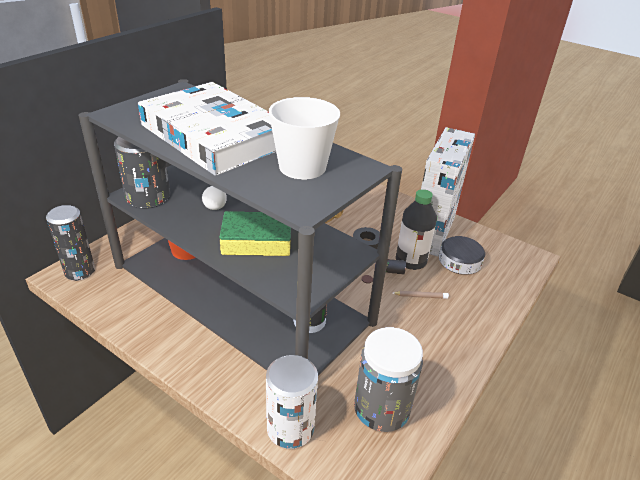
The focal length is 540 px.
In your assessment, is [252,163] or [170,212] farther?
[170,212]

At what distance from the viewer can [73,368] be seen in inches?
55.23

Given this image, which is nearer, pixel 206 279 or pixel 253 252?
pixel 253 252

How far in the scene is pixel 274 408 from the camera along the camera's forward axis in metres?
0.68

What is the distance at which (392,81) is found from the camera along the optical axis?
3.58 metres

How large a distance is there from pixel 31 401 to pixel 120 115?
1078 millimetres

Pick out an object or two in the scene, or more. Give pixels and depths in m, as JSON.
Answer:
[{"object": "bottle", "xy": [417, 231], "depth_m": 0.984}, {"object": "can", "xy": [71, 242], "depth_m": 0.915}]

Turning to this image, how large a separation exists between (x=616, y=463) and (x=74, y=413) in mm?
1482

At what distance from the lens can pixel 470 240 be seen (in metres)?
1.06

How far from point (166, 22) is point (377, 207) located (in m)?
0.64

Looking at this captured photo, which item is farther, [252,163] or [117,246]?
[117,246]

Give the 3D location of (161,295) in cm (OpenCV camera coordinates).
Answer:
(-28.0, 9.8, 95.1)

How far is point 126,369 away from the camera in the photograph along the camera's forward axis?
5.183 feet

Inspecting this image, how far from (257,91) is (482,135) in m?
1.86

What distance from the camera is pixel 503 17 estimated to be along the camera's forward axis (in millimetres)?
1561

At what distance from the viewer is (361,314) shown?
36.50 inches

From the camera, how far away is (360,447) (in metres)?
0.74

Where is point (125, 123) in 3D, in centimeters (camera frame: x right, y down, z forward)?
(-29.1, -17.4, 80.4)
